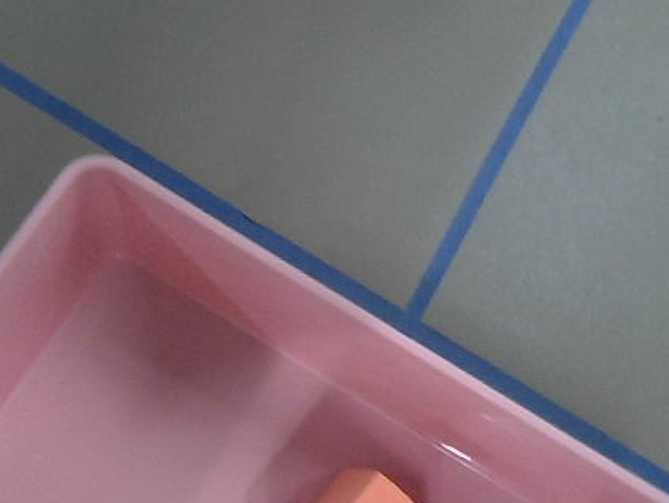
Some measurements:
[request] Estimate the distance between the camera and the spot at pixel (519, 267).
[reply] 40.0cm
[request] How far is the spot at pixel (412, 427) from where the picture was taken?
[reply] 36.1cm
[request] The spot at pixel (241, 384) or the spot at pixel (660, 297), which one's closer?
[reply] The spot at pixel (241, 384)
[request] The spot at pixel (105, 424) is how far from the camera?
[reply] 33.4cm
